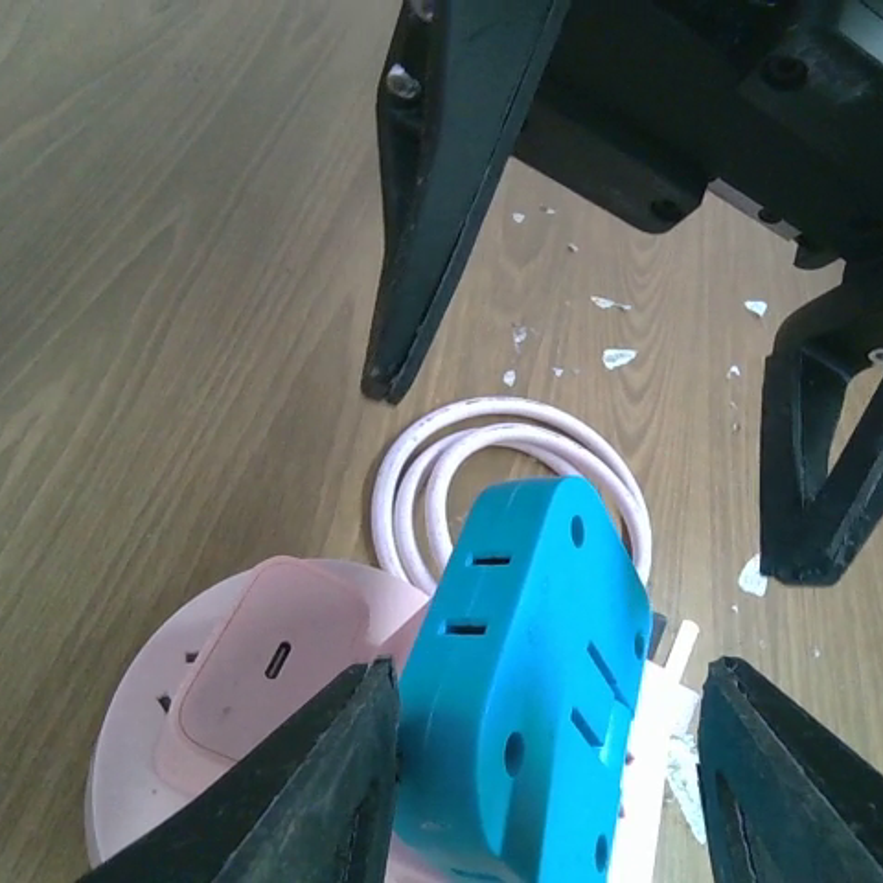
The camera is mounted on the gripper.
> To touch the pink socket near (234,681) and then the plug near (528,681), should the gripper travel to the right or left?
right
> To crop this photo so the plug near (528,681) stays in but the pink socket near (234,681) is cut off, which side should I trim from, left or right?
left
